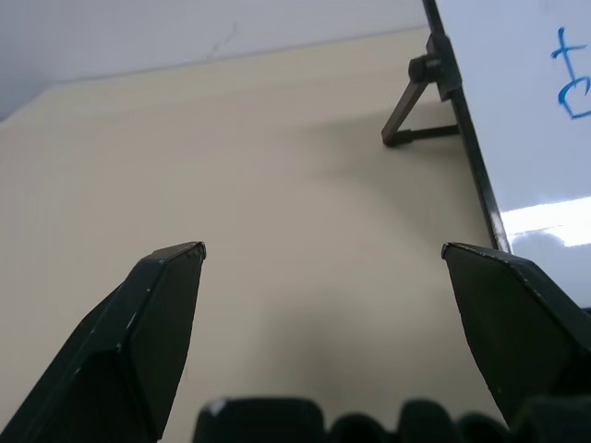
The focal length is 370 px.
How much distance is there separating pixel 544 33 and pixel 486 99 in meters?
0.047

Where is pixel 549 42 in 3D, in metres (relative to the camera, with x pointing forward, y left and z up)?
(0.182, -0.129, 0.092)

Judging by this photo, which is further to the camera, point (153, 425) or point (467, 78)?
point (467, 78)

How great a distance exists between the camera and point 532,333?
0.067m

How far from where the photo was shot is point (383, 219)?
0.736 feet

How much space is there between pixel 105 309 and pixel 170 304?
1.3cm

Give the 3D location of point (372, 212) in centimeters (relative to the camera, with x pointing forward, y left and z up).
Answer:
(23.0, -4.9, 0.7)

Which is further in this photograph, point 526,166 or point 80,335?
point 526,166

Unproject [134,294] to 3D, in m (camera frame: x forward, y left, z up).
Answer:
(0.067, 0.030, -0.013)

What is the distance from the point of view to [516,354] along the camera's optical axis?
71mm

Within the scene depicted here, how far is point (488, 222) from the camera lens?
16.5 cm

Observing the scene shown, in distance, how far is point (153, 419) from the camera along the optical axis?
0.219 feet

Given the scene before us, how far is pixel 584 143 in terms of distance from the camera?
0.543 ft

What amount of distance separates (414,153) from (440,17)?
10.1 cm

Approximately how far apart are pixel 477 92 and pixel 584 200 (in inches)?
2.77

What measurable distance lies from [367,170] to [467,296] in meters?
0.185

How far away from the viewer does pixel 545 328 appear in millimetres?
64

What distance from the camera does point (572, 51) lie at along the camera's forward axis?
0.179 meters

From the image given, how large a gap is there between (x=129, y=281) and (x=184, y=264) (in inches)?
0.65

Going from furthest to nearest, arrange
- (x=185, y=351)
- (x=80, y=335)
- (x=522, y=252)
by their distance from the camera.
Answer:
1. (x=522, y=252)
2. (x=185, y=351)
3. (x=80, y=335)

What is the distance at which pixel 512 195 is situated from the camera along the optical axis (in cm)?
16.6

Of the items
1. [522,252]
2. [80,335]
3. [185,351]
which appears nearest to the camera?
[80,335]

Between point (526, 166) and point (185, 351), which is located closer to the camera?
point (185, 351)
